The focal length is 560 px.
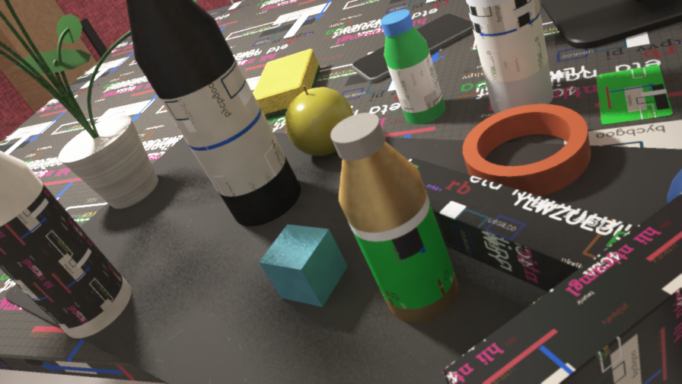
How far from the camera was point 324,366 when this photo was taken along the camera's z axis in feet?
1.269

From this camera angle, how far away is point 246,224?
1.818 feet

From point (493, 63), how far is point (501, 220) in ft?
0.642

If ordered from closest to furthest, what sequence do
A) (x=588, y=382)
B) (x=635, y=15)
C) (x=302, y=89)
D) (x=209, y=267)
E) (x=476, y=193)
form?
(x=588, y=382) → (x=476, y=193) → (x=209, y=267) → (x=635, y=15) → (x=302, y=89)

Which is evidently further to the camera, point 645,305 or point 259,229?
point 259,229

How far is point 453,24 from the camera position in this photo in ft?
2.440

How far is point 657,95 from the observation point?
48.7 cm

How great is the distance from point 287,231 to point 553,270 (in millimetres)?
205

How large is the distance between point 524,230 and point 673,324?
0.423ft

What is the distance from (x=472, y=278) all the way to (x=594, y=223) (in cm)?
9.3

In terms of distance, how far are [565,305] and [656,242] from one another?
53 millimetres

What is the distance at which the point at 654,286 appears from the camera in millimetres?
238

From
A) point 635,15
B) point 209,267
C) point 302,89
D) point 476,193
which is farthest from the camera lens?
point 302,89

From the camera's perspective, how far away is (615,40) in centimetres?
58.0

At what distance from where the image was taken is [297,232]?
444 millimetres

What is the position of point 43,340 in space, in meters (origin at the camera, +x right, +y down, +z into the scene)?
(-0.287, 0.143, 0.536)

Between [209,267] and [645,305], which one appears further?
[209,267]

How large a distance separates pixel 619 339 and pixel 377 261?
16.0cm

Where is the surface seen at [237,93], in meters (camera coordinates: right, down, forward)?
(-0.090, -0.086, 0.486)

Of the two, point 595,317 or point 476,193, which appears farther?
point 476,193

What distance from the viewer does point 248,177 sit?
517mm

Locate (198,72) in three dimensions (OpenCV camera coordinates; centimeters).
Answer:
(-11.8, -9.8, 45.8)

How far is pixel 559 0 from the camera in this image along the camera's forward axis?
26.75 inches
